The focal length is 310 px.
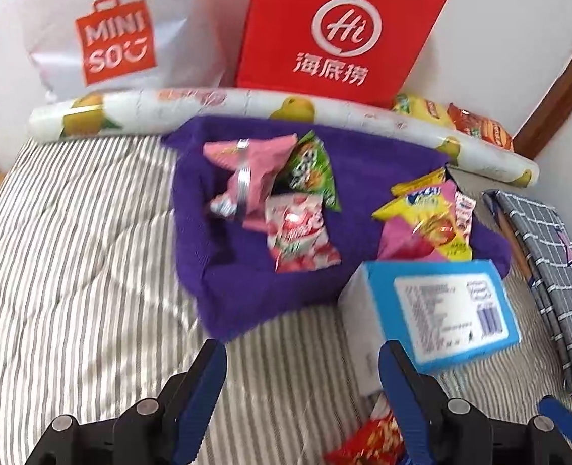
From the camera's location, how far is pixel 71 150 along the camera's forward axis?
301 mm

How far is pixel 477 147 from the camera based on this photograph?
1.425 ft

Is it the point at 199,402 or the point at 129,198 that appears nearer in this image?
the point at 199,402

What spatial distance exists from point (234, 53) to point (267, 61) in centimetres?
9.2

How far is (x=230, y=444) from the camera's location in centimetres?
17.1

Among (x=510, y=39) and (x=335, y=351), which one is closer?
(x=335, y=351)

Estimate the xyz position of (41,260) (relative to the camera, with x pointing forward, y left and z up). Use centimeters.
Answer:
(21.6, 22.3, -1.8)

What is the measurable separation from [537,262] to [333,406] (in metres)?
0.355

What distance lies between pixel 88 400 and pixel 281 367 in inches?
5.87

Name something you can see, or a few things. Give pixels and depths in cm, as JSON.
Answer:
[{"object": "striped bedspread", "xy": [71, 280], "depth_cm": 21.5}, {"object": "red paper bag", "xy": [338, 12], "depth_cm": 29.6}, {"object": "fruit-print roll", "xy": [258, 106], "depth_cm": 33.5}, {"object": "red packet", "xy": [366, 454], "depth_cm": 16.3}, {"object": "blue box", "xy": [449, 315], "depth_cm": 20.5}, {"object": "purple basket", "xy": [228, 290], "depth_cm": 20.9}]

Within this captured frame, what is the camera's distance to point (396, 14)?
296 mm

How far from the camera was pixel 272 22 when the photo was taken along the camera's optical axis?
11.94 inches

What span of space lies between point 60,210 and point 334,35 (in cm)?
36.2

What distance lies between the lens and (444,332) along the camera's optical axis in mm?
196

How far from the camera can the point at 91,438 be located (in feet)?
0.189

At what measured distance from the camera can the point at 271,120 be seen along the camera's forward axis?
0.346 m

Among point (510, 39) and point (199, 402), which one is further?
point (510, 39)

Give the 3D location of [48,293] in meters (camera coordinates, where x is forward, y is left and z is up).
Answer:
(0.201, 0.201, -0.044)
